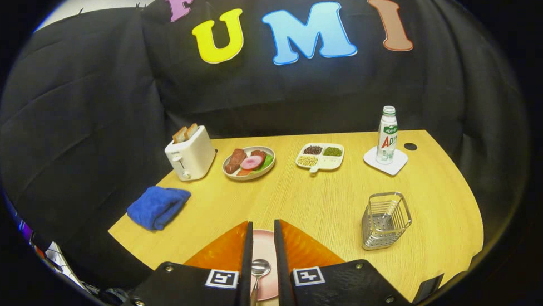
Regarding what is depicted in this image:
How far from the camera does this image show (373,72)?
0.608 meters

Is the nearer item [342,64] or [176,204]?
[176,204]

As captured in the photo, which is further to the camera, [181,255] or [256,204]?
[256,204]

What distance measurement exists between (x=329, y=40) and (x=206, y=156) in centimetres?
73.7

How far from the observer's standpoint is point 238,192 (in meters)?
0.533

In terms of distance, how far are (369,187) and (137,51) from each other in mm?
1390

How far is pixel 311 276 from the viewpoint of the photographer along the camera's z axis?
63mm

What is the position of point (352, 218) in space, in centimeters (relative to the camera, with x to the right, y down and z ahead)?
(18.6, 17.2, 36.4)

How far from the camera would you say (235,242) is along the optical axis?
0.107 meters

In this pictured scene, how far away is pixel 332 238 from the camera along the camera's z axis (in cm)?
33.0

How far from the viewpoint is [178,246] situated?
0.359 meters

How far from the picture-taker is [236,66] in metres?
0.746

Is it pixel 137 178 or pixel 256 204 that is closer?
pixel 256 204

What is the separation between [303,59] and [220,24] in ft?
1.464

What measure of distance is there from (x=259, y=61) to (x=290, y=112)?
0.303m

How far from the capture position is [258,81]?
0.767 meters

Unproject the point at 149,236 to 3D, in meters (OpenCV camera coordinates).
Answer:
(-0.350, 0.282, 0.389)

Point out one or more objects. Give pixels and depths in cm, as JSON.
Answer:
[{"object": "spoon", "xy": [258, 271], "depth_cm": 27.8}, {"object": "pink plate", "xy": [264, 246], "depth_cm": 33.5}]
